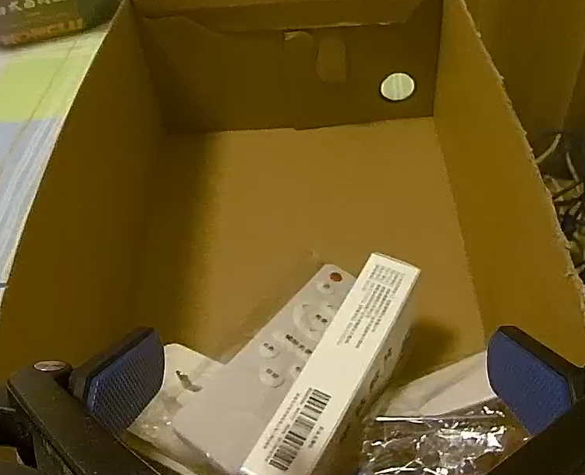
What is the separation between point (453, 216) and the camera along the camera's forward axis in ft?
1.22

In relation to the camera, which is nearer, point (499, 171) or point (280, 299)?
point (499, 171)

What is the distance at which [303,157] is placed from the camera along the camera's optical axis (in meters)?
0.42

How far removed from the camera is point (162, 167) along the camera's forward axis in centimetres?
41.3

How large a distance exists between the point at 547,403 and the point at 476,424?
12.5 centimetres

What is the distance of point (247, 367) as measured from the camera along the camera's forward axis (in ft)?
0.89

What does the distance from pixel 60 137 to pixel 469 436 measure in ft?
0.74

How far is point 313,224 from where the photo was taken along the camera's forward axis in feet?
1.25

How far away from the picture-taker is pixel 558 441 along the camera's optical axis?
6.9 cm

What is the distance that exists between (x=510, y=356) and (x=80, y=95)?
250 millimetres

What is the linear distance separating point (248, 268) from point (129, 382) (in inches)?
10.00

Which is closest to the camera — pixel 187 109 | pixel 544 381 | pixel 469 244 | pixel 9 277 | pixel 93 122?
pixel 544 381

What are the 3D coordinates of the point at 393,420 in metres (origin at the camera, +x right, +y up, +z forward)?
(0.040, -0.073, 0.224)

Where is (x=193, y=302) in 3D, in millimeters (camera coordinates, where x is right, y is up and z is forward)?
(-60, -40, 352)

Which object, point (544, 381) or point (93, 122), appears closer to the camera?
point (544, 381)

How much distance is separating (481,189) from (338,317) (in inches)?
4.57

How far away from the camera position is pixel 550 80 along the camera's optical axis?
780mm

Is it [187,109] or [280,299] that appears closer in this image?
[280,299]

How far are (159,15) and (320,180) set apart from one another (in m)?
0.16

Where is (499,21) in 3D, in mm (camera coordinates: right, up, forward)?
(275, 286, 705)

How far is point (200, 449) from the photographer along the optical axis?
237 mm

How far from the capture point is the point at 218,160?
1.386ft

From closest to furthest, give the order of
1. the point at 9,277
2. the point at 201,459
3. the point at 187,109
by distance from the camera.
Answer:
the point at 9,277
the point at 201,459
the point at 187,109
